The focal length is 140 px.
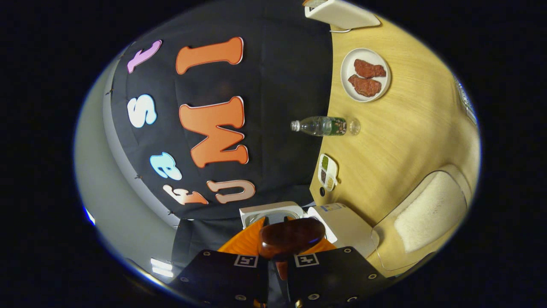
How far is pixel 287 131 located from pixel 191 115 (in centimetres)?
46.0

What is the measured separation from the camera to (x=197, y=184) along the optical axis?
757mm

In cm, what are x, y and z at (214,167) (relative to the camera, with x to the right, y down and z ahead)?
(-33.4, 6.3, 70.7)

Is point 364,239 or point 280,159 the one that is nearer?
point 364,239

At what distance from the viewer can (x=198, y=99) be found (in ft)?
1.537

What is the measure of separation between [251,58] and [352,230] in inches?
29.57

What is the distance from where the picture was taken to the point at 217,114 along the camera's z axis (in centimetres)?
53.0

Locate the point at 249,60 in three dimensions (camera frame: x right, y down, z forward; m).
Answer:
(-0.097, -0.429, 0.402)

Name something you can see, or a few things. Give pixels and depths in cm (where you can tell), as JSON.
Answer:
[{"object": "spoon", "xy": [291, 237], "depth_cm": 7.5}, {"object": "small divided dish", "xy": [327, 172], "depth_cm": 64.2}, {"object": "water bottle", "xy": [323, 126]}, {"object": "clear rice box", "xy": [427, 214]}, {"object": "cooker", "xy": [342, 226], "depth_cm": 30.9}, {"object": "toaster", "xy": [342, 11]}]

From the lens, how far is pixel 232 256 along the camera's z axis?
63 millimetres

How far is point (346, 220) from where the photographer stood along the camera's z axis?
33.4cm

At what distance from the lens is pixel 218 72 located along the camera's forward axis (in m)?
0.411

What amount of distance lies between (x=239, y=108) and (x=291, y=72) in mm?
277

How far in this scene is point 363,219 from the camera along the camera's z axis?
0.370 metres

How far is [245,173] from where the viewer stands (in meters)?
0.776

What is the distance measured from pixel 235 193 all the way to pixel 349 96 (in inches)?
34.73

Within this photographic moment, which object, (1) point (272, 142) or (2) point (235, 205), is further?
(2) point (235, 205)

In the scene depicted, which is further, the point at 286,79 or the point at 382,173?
the point at 286,79
